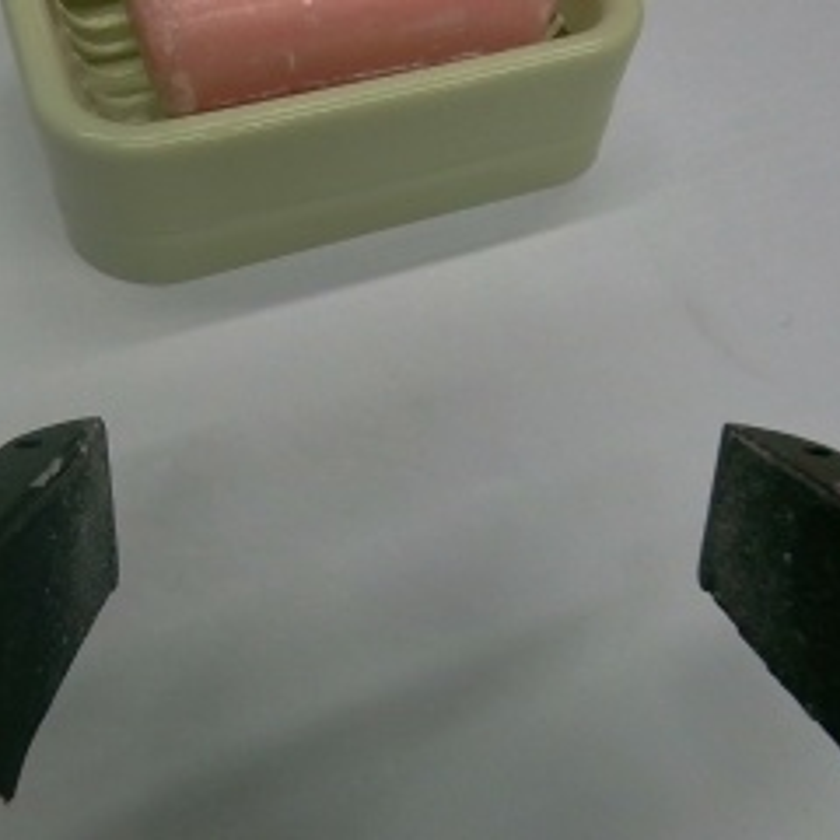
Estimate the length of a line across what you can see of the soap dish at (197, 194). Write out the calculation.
Actual size ≈ 11.3 cm
Edges: (43, 141), (600, 141)
Apparent size = 600 - 43 = 557 px
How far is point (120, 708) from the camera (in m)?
0.115
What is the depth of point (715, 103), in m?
0.187
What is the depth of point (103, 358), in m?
0.144
